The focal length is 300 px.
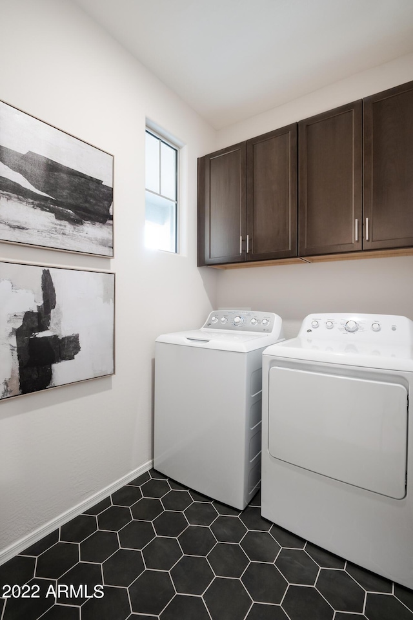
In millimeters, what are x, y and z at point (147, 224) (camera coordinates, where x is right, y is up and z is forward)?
(-421, 610, 2133)

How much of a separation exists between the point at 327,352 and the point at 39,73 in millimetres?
1859

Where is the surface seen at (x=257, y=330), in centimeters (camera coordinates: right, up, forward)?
(35, -14, 206)

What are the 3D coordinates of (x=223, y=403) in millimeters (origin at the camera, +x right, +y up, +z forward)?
(95, -519, 1666)

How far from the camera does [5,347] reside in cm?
128

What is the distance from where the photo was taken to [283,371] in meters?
1.47

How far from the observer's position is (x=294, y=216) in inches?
76.6

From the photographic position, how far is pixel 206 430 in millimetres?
1738

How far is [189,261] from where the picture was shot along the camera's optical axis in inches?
93.5

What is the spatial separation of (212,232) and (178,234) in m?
0.27

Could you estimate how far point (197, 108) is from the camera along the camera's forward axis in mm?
2361

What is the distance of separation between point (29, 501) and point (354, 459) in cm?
149

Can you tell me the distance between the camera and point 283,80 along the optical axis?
2.04 metres

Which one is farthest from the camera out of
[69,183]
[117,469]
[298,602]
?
[117,469]

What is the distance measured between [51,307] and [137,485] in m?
1.22

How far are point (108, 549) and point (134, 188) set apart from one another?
1927mm

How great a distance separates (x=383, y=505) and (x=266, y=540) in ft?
1.88

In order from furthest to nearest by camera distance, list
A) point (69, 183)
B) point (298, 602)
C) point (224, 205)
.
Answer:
1. point (224, 205)
2. point (69, 183)
3. point (298, 602)

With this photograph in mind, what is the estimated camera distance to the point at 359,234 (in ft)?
5.69

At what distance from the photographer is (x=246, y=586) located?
1194 mm

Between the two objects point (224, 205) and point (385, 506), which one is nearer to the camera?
point (385, 506)

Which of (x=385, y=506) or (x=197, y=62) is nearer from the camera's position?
(x=385, y=506)
